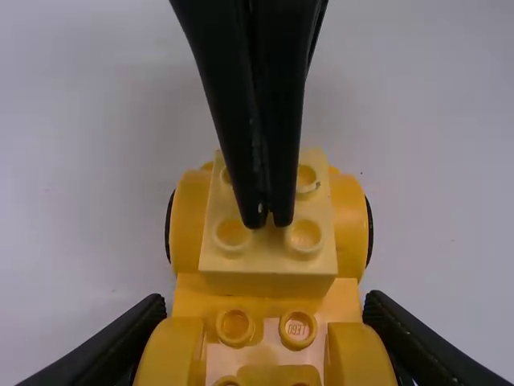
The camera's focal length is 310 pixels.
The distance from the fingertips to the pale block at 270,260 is 3.0 centimetres.
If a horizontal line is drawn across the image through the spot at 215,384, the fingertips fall above it.
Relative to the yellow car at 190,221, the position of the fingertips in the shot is lower.
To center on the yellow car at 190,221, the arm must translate left.
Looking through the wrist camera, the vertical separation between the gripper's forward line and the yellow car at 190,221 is 2.8 centimetres up.
